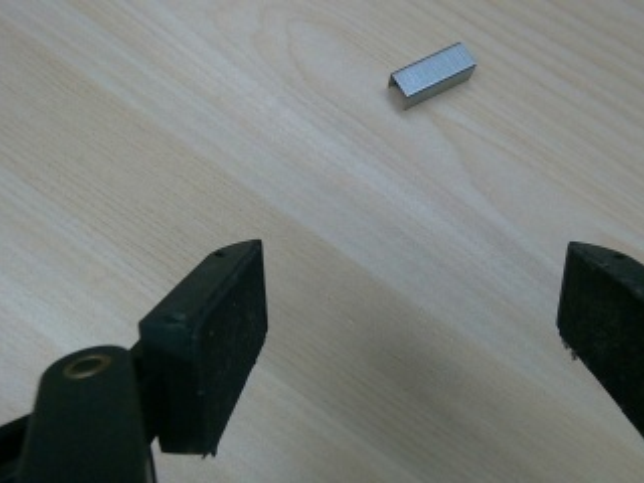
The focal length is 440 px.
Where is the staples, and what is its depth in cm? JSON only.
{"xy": [433, 73], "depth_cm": 17.4}
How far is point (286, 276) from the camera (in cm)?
15.8
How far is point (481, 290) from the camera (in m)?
0.163
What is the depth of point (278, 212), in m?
0.164
